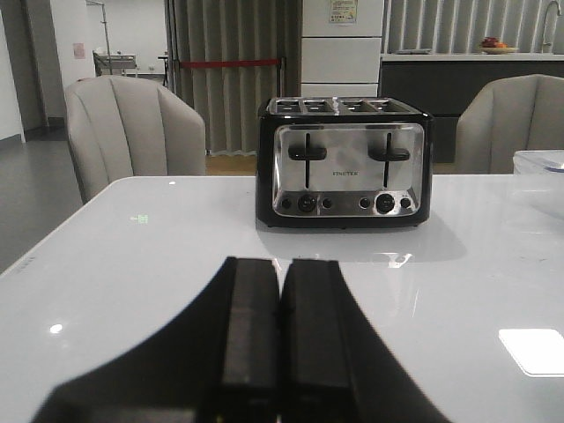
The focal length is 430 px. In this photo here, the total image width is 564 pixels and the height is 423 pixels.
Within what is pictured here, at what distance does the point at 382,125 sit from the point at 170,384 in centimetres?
57.1

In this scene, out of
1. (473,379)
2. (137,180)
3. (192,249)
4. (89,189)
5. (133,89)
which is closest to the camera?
(473,379)

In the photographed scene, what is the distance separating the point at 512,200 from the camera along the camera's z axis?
776mm

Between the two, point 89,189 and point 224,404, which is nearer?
point 224,404

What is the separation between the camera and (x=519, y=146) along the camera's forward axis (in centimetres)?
163.1

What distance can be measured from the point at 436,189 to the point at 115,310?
62.0cm

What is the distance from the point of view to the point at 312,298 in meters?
0.096

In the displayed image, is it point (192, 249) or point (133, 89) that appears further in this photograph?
point (133, 89)

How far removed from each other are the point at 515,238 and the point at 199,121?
125.3 cm

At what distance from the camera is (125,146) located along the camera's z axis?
61.55 inches

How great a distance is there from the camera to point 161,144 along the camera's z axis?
162.8 centimetres

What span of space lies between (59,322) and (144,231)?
22.6 cm

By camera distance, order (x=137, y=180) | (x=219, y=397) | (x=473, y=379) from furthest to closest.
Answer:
(x=137, y=180)
(x=473, y=379)
(x=219, y=397)

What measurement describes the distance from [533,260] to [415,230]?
0.156m

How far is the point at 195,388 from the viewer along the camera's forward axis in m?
0.065

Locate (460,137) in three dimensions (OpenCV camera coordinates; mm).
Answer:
(668, -203, 1633)

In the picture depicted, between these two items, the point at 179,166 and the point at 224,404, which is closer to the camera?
the point at 224,404

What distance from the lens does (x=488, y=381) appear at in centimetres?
36.1

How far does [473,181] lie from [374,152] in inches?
14.47

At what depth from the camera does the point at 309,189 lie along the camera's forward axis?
2.060 feet

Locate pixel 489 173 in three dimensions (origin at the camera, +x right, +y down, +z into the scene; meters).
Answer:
(0.796, -0.072, 1.675)

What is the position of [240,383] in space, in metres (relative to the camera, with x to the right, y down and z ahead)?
(-0.007, 0.032, 0.072)

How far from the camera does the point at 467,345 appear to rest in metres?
0.403
